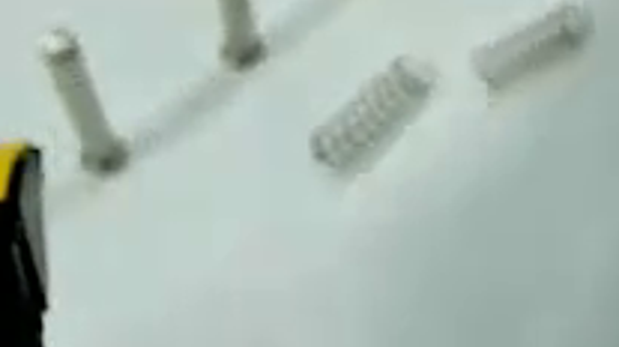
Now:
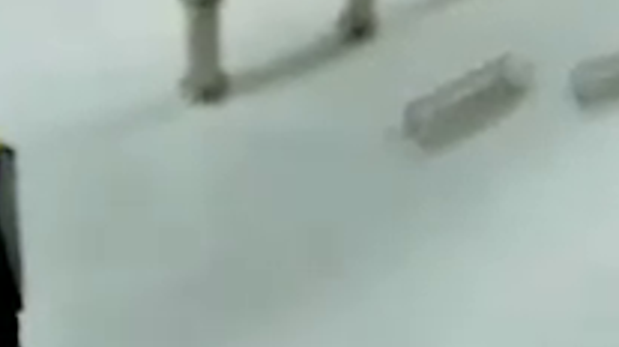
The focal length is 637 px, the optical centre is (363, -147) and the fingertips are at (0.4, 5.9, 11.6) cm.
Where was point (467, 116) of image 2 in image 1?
[375, 127]
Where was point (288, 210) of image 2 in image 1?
[217, 269]
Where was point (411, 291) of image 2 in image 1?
[359, 327]
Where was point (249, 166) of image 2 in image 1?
[167, 223]
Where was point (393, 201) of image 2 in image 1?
[318, 230]
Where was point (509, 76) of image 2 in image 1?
[410, 77]
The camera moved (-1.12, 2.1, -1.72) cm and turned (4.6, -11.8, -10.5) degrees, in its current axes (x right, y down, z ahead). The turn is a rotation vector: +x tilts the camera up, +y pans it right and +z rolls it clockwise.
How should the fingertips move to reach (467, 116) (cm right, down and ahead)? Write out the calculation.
Same point in image 1: (375, 127)
Lens distortion: significant, but it mostly cancels in the depth
Without the rotation = (375, 127) rotated by (-4.6, 11.8, 10.5) degrees = (452, 205)
Shift in y = 205 - 116 = 89 px
Pixels from centre = 205 - (-147) = 352 px
Depth = (focal length * move down - pixels from centre * move ahead) / shift = (637 * 2.1 - 352 * (-1.72)) / 89 = (1337.7 - (-605.44)) / 89 = 1943.14 / 89 = 21.8 cm
Right of the camera ≈ 3.8 cm
Down from the camera ≈ 9.7 cm
Offset = (right, down, depth) - fingertips = (3.8, 9.7, 21.8) - (0.4, 5.9, 11.6) = (3.4, 3.8, 10.2) cm
Between the fingers? no
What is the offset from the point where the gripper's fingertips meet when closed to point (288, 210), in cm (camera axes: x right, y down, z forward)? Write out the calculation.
Same point in image 1: (217, 269)
Lens distortion: too large to triangulate
Estimated depth ≈ 16.9 cm
Right of the camera ≈ -2.2 cm
Down from the camera ≈ 10.7 cm
Offset = (right, down, depth) - fingertips = (-2.2, 10.7, 16.9) - (0.4, 5.9, 11.6) = (-2.6, 4.8, 5.3) cm
Between the fingers? no
